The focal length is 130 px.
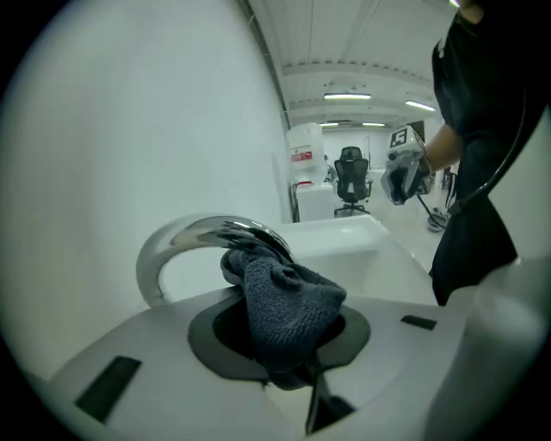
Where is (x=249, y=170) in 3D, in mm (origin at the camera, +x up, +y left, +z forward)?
(188, 109, 491)

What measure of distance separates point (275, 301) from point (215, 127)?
39.6 centimetres

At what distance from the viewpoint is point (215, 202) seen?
0.946ft

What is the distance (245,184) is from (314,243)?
0.339 metres

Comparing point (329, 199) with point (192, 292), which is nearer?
point (192, 292)

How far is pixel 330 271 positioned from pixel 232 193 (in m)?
0.409

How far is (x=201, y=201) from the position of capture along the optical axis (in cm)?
24.4

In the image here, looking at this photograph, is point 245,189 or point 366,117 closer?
point 245,189

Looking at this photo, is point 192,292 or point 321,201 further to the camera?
point 321,201

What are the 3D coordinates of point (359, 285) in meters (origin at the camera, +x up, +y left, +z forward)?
(-0.234, -0.287, 0.376)

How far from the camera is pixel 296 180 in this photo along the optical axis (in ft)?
3.297

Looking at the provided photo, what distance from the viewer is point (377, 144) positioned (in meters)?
2.851

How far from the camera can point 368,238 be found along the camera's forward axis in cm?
42.5

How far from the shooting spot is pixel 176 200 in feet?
0.605

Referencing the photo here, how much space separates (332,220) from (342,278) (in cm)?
26.3

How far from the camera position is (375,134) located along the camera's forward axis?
2771mm

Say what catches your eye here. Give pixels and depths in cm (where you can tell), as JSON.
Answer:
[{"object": "curved spout", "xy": [207, 236]}, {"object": "cloth", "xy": [288, 304], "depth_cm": 6.0}]

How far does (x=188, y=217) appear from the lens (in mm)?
199
